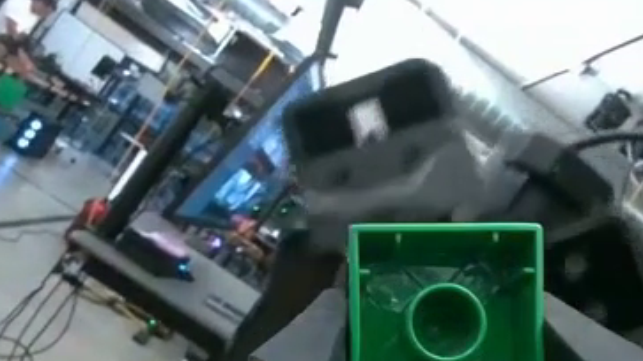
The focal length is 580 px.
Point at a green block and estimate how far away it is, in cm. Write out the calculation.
Location: (447, 276)
Edges: (351, 326), (541, 326)
Apparent size = 541 - 351 = 190 px
Actual size ≈ 3.0 cm
Distance from the camera = focal length * actual size / apparent size = 580 * 3.0 / 190 = 9.2 cm
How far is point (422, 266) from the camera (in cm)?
9.8
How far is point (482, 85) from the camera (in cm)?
449.9
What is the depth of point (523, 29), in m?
4.06
